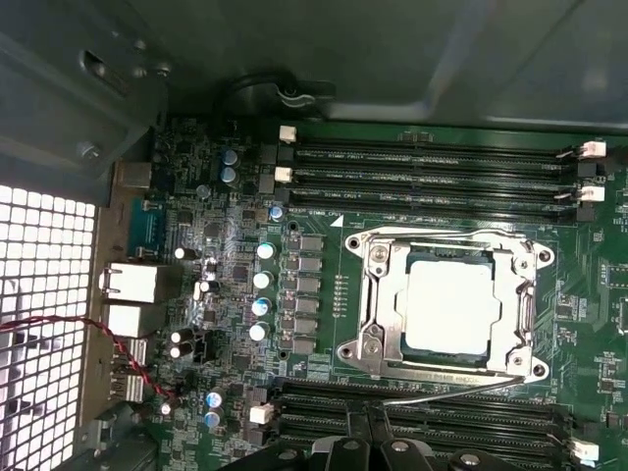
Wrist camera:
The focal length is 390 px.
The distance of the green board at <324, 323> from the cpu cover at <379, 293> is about 32 mm.
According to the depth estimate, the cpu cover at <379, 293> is 192 mm from the camera.
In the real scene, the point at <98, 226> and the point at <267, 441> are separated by 128 mm, point to point.
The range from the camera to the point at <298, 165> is 201 mm.
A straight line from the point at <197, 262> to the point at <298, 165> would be 74 mm long.
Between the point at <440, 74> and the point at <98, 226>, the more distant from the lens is the point at <98, 226>.
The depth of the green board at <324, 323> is 199 mm.
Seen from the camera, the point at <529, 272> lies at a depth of 187 mm.
